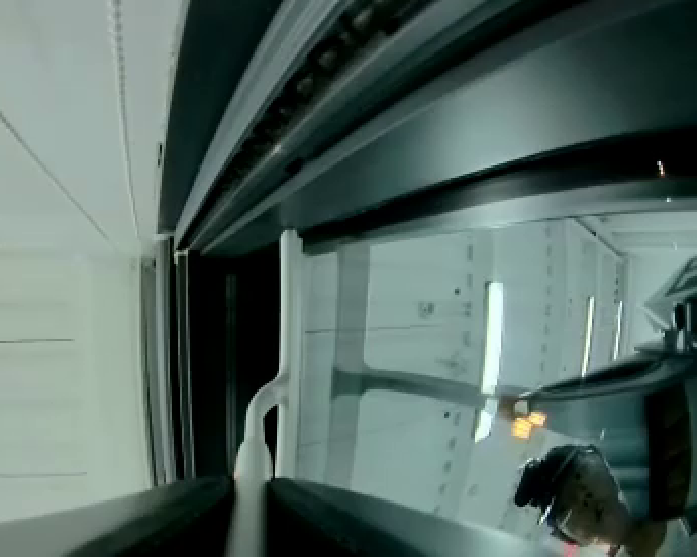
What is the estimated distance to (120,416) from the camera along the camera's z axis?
0.858m

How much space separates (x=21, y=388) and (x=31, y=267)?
1.863 feet

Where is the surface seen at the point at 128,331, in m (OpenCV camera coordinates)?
(-0.766, 0.172, 0.880)

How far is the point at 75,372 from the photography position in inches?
37.27

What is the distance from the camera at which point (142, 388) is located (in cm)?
89.5

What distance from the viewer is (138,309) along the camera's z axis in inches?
35.46

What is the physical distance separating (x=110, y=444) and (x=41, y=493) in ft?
2.056

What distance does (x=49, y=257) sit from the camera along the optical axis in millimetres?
923

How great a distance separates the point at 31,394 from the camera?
31.84 inches

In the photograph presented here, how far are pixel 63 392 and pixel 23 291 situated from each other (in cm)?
50.3

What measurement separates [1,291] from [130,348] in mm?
732

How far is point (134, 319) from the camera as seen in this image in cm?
89.2

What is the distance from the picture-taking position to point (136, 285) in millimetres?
900

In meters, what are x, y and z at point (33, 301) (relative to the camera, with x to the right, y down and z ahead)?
(-1.319, 0.044, 0.864)

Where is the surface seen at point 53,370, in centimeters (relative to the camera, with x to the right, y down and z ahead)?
(-126.3, 36.8, 88.7)

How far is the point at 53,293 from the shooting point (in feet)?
3.028
